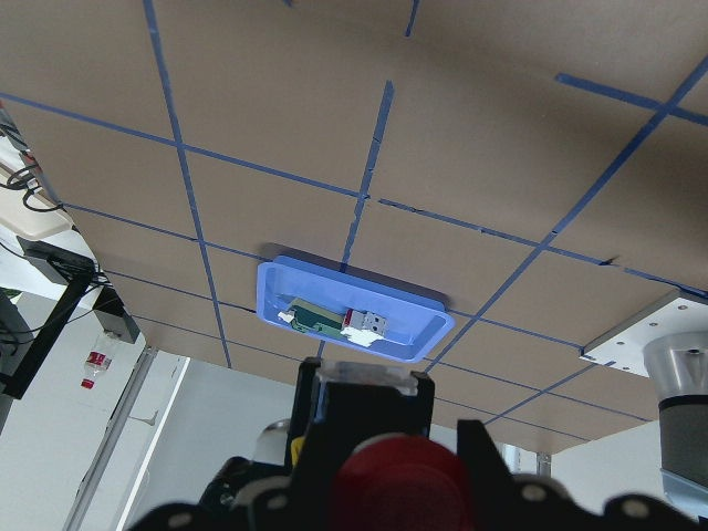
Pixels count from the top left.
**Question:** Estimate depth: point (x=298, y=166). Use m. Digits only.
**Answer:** 0.628

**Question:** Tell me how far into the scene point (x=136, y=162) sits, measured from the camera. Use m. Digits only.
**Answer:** 0.694

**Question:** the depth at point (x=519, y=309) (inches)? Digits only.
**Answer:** 31.8

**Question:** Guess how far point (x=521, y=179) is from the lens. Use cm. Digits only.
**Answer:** 56.2

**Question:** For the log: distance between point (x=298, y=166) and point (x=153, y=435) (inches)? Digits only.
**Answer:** 82.9

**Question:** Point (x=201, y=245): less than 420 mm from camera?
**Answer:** no

